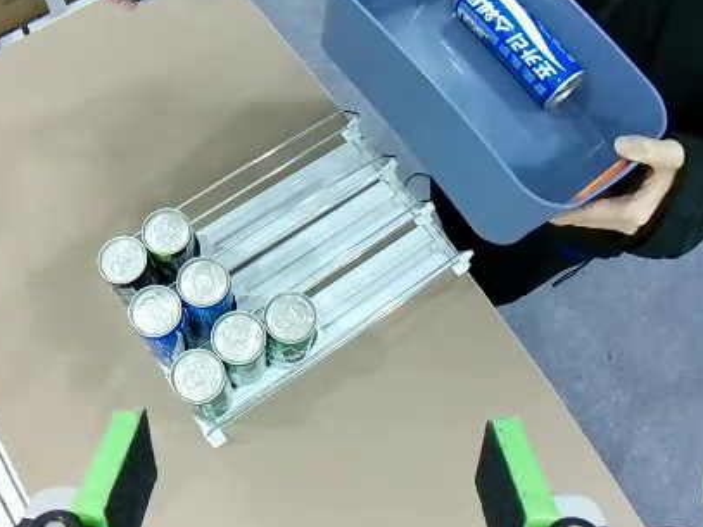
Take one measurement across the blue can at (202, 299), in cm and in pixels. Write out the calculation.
Physical size ≈ 4.6 cm
Edges: (184, 304), (231, 294)
Apparent size = sqrt((231 - 184)^2 + (304 - 294)^2) = 48 px
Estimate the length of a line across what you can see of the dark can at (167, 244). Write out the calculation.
Physical size ≈ 4.9 cm
Edges: (151, 255), (191, 228)
Apparent size = sqrt((191 - 151)^2 + (255 - 228)^2) = 48 px
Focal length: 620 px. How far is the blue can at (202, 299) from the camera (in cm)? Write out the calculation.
Depth = focal length * physical size / apparent size = 620 * 4.6 / 48 = 59.4 cm
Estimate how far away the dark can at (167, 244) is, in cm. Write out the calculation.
Depth = focal length * physical size / apparent size = 620 * 4.9 / 48 = 63.3 cm
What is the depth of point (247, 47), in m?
0.869
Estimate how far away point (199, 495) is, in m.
0.648
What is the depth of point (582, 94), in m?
0.525
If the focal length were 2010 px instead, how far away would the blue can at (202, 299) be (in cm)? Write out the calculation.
Depth = focal length * physical size / apparent size = 2010 * 4.6 / 48 = 192.6 cm
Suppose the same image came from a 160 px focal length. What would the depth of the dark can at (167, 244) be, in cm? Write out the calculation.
Depth = focal length * physical size / apparent size = 160 * 4.9 / 48 = 16.3 cm
